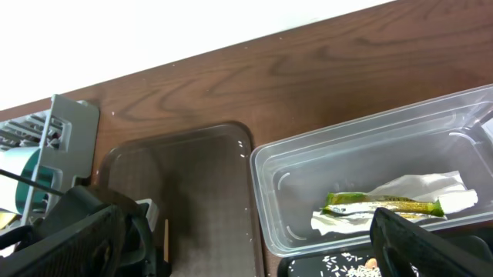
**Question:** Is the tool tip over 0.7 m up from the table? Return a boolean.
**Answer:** false

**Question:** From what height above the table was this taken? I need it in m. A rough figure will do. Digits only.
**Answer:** 0.39

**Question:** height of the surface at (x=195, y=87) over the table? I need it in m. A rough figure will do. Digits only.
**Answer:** 0.00

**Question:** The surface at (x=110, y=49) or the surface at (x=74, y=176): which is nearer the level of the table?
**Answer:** surface at (x=74, y=176)

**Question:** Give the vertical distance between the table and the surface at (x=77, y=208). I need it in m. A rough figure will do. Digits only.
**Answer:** 0.22

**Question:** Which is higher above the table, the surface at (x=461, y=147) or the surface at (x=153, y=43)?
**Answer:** surface at (x=153, y=43)

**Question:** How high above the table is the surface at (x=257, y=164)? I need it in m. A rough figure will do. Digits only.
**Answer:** 0.08

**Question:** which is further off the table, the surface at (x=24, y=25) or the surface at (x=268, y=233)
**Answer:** surface at (x=24, y=25)

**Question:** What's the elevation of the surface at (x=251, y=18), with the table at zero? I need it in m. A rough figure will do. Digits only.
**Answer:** 0.05

